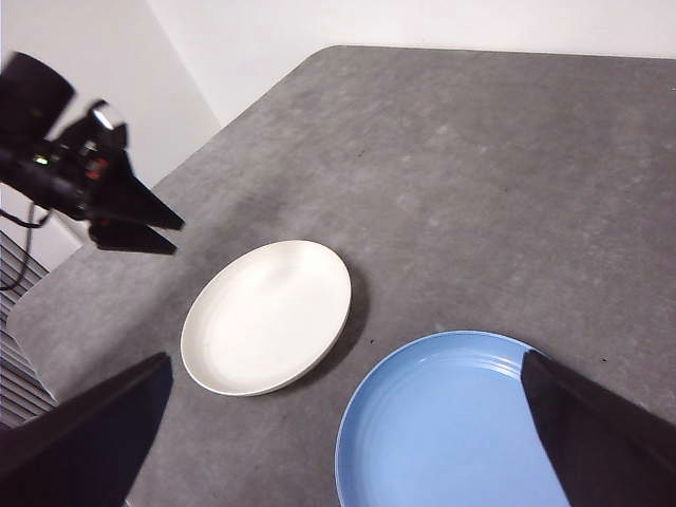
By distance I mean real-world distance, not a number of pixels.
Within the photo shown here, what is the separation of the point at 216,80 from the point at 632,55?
3.554 feet

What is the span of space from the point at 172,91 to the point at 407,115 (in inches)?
38.12

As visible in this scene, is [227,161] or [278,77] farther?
[278,77]

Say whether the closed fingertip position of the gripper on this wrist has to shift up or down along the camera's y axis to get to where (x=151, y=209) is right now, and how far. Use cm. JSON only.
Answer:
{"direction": "up", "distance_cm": 7.0}

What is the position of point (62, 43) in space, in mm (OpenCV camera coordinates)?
(-700, -515, 1177)

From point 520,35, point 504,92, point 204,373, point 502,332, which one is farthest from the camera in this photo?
point 520,35

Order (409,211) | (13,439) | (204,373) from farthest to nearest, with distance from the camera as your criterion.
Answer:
1. (409,211)
2. (204,373)
3. (13,439)

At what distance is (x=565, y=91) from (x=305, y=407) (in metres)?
0.513

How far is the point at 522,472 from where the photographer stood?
35.1 centimetres

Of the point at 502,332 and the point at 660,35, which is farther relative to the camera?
the point at 660,35

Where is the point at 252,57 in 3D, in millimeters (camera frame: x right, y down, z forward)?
(-230, -480, 1178)

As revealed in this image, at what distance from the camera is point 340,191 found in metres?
0.647

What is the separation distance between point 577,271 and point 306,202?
1.159ft

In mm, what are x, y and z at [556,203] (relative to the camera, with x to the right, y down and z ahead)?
(223, -52, 508)

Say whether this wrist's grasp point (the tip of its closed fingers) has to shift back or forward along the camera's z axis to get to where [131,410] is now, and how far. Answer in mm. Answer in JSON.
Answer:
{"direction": "back", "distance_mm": 20}

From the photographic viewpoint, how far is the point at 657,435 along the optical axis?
0.262 ft

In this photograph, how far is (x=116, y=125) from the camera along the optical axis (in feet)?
1.389

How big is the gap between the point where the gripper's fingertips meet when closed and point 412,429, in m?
0.300

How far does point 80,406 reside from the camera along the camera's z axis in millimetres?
93

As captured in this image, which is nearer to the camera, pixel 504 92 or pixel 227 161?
pixel 504 92

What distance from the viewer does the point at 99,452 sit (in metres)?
0.093

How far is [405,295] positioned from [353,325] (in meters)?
0.062

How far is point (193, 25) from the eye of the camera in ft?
4.075

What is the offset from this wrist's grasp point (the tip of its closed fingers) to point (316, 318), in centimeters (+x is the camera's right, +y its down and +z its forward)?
(-3.3, 4.1, 38.0)

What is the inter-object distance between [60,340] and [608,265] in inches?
25.87

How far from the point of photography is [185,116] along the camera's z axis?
4.828 ft

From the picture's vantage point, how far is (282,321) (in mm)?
520
